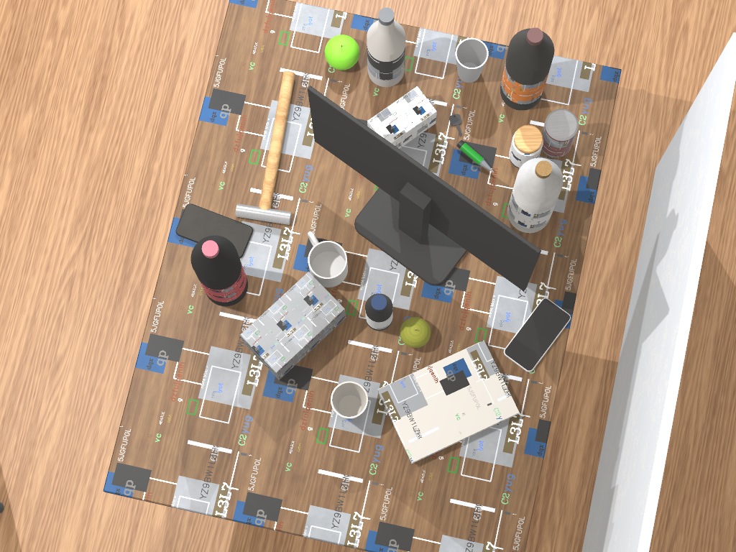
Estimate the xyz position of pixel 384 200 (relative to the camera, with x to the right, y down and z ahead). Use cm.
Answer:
(3.3, -15.3, 329.3)

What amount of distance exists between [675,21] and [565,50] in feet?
0.93

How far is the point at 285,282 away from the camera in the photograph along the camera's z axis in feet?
10.72

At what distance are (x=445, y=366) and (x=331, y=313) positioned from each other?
25.1 cm

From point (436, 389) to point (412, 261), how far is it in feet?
0.86

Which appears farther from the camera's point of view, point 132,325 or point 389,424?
point 132,325

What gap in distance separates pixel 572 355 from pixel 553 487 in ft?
1.04

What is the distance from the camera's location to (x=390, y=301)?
3145 mm

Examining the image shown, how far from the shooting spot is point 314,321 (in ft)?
10.37

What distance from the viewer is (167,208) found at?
3.95 meters

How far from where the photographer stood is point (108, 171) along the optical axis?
3975mm

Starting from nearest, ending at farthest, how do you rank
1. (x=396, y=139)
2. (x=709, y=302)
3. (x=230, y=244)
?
1. (x=230, y=244)
2. (x=396, y=139)
3. (x=709, y=302)

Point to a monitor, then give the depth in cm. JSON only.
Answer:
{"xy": [425, 205], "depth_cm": 301.0}

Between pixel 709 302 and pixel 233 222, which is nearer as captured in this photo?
pixel 233 222

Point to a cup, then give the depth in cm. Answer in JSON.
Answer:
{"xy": [471, 59], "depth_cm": 334.7}

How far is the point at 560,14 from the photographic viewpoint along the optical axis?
4.05 metres

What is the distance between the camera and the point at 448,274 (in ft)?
10.70

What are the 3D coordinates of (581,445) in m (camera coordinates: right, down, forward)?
(0.500, 0.398, 3.818)

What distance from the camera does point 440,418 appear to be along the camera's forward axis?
125.30 inches
